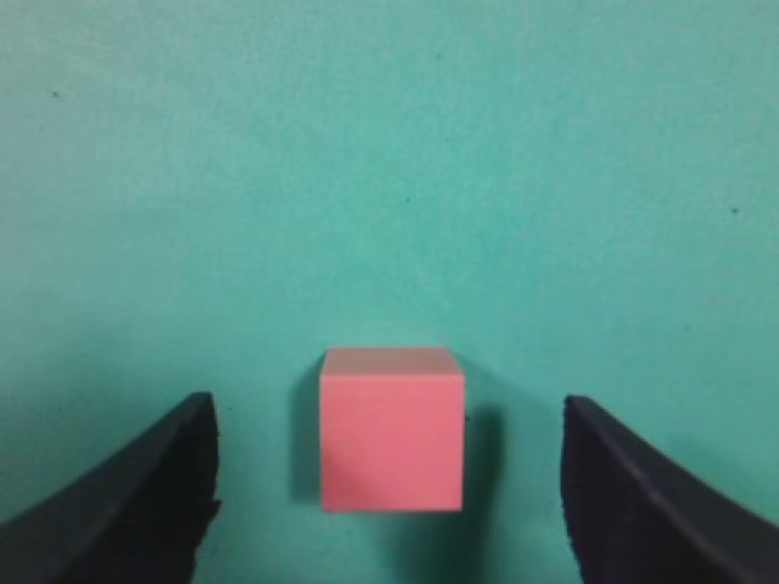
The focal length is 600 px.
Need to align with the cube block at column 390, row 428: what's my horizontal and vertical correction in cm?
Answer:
right 0.1, down 1.9
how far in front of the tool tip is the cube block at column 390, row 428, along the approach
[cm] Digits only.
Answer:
1.3
